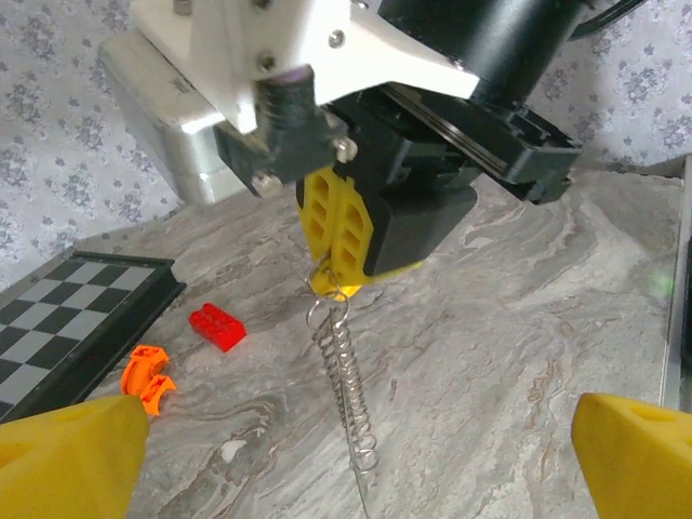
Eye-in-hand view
The real-world distance between the spot at (13, 197) and the spot at (377, 275) is approximately 63 cm.
The spot at (110, 337) is at a depth of 46 cm.
The segment joining the spot at (263, 114) and the spot at (110, 337) has a length of 46 cm.
The depth of the spot at (263, 114) is 8 cm.
The range from the camera to the spot at (165, 348) is 47 cm.
Relative to the camera, the spot at (675, 282) sits at a depth of 43 cm.
Out of the spot at (13, 197) and the spot at (377, 275), the one further from the camera is the spot at (13, 197).
The estimated distance from the spot at (165, 348) to the spot at (675, 282) is 54 cm.
